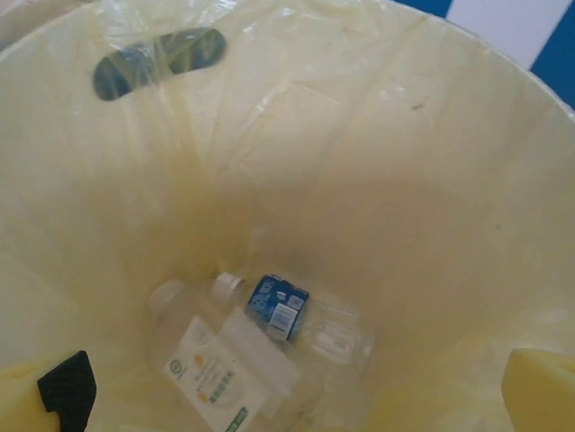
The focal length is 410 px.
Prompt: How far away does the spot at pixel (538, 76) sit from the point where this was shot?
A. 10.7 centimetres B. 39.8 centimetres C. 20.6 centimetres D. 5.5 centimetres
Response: B

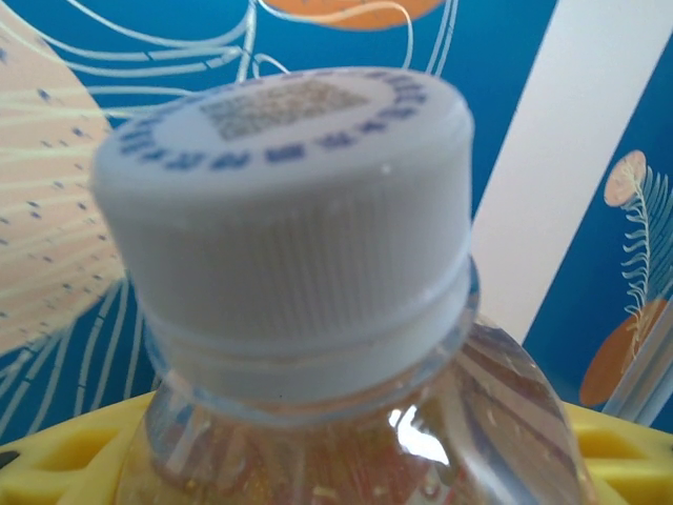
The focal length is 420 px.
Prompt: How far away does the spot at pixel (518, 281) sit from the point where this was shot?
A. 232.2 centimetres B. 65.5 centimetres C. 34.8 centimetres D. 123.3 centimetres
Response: C

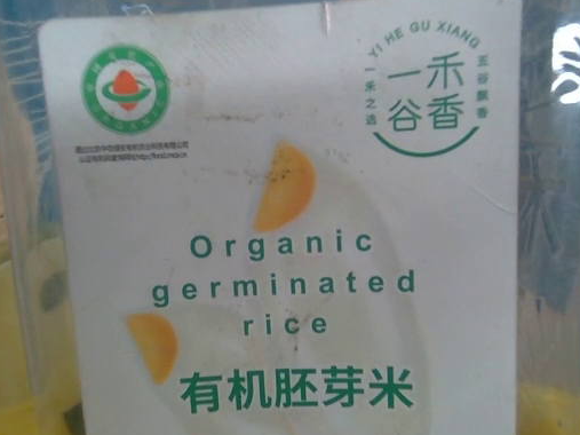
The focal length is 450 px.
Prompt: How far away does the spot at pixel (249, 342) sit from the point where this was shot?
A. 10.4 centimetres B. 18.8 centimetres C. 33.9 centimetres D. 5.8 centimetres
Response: D

